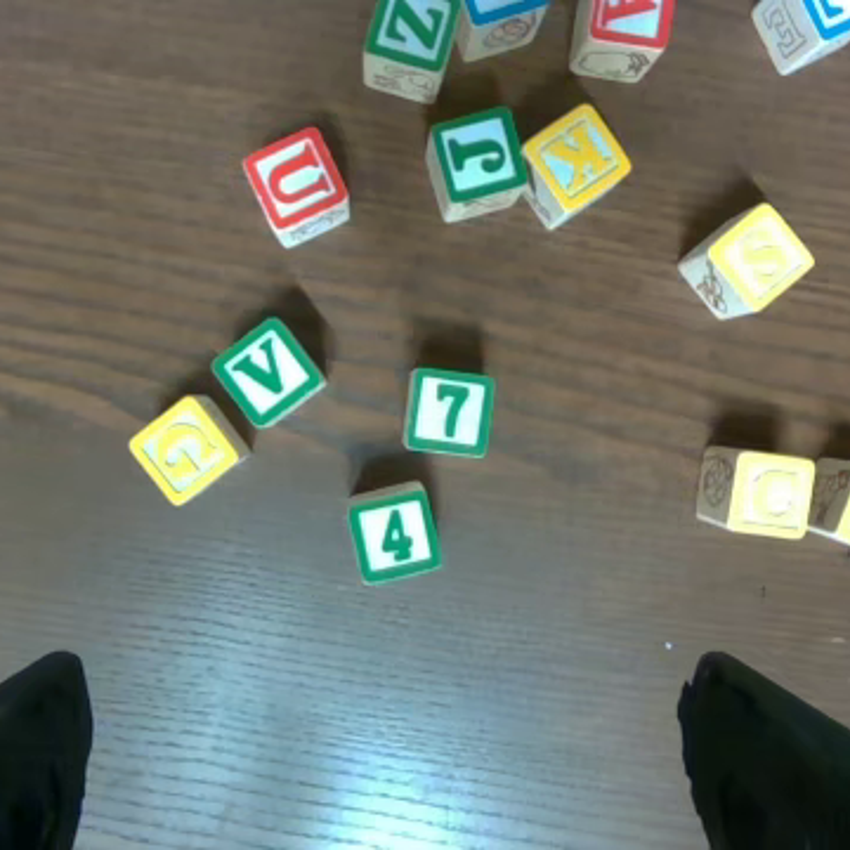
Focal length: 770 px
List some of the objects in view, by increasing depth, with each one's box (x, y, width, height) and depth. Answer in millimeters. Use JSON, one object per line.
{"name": "green letter block", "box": [427, 106, 100, 116], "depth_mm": 278}
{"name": "yellow letter block", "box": [524, 104, 109, 125], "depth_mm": 279}
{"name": "green letter block", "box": [212, 319, 114, 111], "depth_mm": 279}
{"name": "yellow letter block", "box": [130, 397, 118, 108], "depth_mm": 280}
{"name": "yellow letter block", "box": [680, 203, 135, 116], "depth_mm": 280}
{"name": "yellow letter block", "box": [697, 446, 118, 92], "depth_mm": 283}

